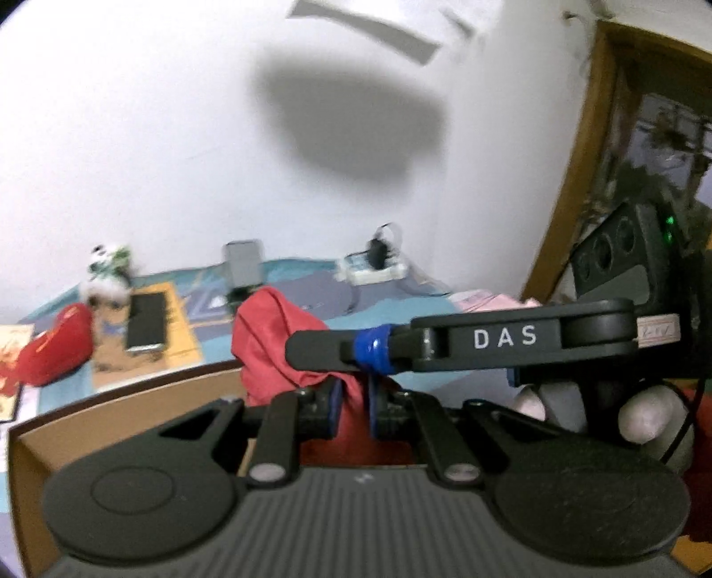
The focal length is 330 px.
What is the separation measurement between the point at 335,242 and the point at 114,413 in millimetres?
613

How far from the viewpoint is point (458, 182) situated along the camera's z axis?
899mm

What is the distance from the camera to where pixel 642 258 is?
0.347 feet

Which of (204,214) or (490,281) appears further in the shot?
(490,281)

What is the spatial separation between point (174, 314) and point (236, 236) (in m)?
0.207

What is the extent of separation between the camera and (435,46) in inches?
16.20

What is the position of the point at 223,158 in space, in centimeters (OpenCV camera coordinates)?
(-26.3, -25.1, 52.8)

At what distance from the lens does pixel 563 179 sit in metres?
1.276

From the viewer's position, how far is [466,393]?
0.497 meters

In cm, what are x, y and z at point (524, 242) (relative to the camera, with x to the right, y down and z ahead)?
(68.6, -22.6, 131.2)

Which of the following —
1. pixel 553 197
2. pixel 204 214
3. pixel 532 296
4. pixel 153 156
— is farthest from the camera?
pixel 532 296

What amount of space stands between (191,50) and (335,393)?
0.594 metres

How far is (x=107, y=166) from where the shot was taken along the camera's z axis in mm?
401

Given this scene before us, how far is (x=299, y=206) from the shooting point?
2.206 ft

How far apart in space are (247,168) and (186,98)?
7.32 inches

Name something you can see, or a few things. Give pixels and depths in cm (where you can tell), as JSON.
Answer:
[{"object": "dark phone", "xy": [147, 325], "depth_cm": 44.8}, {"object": "small green-and-white toy", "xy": [107, 262], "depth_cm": 44.5}, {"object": "open cardboard box", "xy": [134, 400], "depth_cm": 25.0}, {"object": "red plush", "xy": [58, 351]}]

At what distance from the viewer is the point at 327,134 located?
0.619m

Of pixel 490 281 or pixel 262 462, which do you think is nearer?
pixel 262 462
